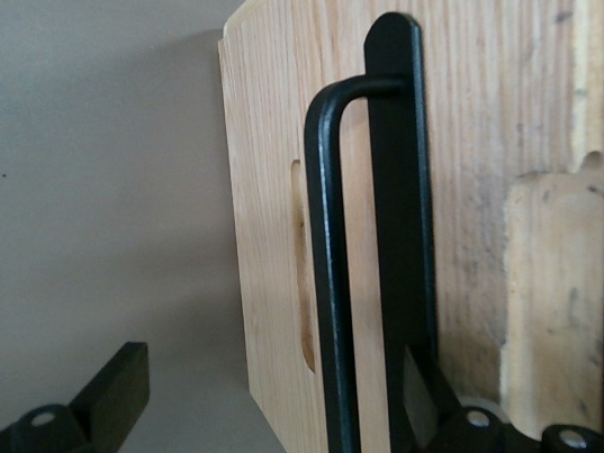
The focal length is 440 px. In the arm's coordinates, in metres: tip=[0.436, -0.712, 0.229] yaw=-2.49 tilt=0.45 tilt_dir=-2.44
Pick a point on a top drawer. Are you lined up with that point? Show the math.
Top drawer: pixel (471, 138)
Going straight down, the gripper lands at: (175, 221)
Offset right in the picture ≈ 0.037 m
Offset up in the picture ≈ 0.071 m
Picture right, in the arm's axes = (cos(yaw), sin(yaw)) = (cos(-2.49), sin(-2.49)) = (-0.795, -0.606)
Picture up, in the arm's axes = (-sin(yaw), cos(yaw)) = (0.606, -0.795)
Move = offset right × picture right + offset up × picture up = 0.037 × (-0.795, -0.606) + 0.071 × (0.606, -0.795) = (0.014, -0.079) m
Target = tip + move = (0.436, -0.712) + (0.014, -0.079) = (0.450, -0.791) m
Distance to move = √(0.014² + (-0.079)²) = 0.080 m
Lined up (within 0.02 m)? 0.080 ≥ 0.02, so no
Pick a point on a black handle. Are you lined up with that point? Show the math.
Black handle: pixel (336, 284)
Going straight down, the gripper lands at: (175, 221)
Offset right in the picture ≈ 0.008 m
Offset up in the picture ≈ 0.027 m (measured parallel to the ground, though from here the point appears below the landing spot)
Picture right, in the arm's axes = (cos(yaw), sin(yaw)) = (cos(-2.49), sin(-2.49)) = (-0.795, -0.606)
Picture up, in the arm's axes = (-sin(yaw), cos(yaw)) = (0.606, -0.795)
Move = offset right × picture right + offset up × picture up = 0.008 × (-0.795, -0.606) + 0.027 × (0.606, -0.795) = (0.010, -0.026) m
Target = tip + move = (0.436, -0.712) + (0.010, -0.026) = (0.446, -0.738) m
Distance to move = √(0.010² + (-0.026)²) = 0.028 m
Lined up (within 0.02 m)? 0.028 ≥ 0.02, so no
